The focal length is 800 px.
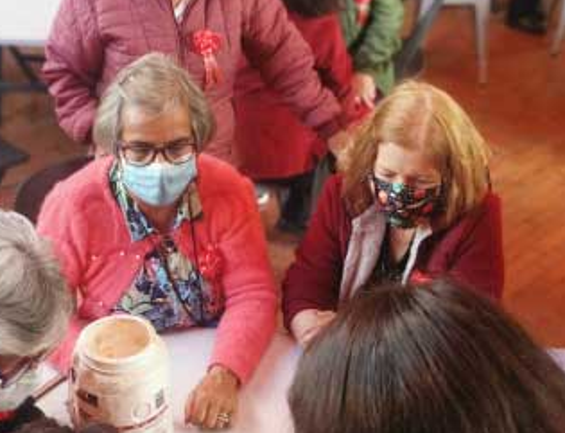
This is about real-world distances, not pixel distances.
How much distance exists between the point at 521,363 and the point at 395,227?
21.8 inches

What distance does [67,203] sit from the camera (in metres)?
1.43

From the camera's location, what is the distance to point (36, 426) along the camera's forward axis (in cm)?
86

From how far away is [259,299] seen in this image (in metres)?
1.48

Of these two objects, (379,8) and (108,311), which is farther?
(379,8)

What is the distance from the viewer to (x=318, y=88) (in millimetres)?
1810

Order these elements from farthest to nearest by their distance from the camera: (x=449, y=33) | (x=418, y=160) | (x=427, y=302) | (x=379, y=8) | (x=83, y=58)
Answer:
(x=379, y=8), (x=449, y=33), (x=83, y=58), (x=418, y=160), (x=427, y=302)

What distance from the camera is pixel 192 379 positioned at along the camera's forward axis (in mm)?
1352

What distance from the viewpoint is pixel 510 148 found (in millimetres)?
1340

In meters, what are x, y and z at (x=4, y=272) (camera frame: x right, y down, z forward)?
(-0.33, 0.07, 0.93)

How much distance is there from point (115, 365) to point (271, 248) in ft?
2.41

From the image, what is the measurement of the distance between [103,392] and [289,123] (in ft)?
3.27

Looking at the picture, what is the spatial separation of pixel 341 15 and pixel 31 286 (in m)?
1.57

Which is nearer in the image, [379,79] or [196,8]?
[196,8]

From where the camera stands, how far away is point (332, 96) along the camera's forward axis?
73.3 inches

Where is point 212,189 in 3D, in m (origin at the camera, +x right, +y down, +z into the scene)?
(-0.13, -0.05, 1.46)

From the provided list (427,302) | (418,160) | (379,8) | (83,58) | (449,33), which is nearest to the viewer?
(427,302)

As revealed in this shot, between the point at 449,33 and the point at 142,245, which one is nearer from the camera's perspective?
the point at 142,245

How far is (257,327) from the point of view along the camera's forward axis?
4.70 feet

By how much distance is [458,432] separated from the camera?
773 mm

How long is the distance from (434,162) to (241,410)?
1.65 feet

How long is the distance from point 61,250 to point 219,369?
1.18ft

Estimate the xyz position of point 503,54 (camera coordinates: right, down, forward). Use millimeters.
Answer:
(431, -314, 1639)
